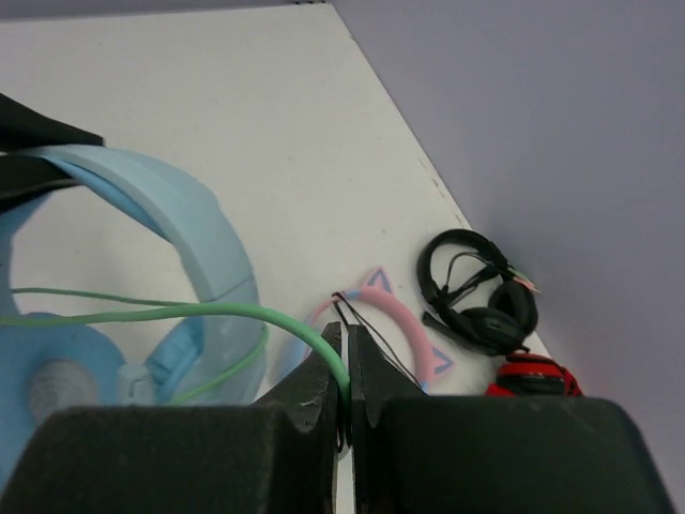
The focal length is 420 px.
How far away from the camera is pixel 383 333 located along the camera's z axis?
57.4cm

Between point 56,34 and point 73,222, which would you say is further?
point 56,34

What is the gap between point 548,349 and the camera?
65.3cm

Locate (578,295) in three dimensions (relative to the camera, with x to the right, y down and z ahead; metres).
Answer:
(0.322, 0.049, 0.583)

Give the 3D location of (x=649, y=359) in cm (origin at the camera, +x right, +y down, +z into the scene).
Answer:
(38.4, 12.6, 53.0)

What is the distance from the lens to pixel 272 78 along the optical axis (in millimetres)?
683

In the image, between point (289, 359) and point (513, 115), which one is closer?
point (289, 359)

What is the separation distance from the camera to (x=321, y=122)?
683 millimetres

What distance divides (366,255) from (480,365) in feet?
0.753

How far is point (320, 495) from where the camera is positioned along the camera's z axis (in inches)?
2.43

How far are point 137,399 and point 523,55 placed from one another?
1.891 feet

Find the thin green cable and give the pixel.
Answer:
(194, 314)

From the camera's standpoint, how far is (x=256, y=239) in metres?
0.566

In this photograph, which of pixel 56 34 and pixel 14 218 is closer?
pixel 14 218

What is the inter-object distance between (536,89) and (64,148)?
535 millimetres

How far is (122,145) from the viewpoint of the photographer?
1.809 ft

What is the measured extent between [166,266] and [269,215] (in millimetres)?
151

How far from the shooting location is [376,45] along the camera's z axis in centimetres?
74.8
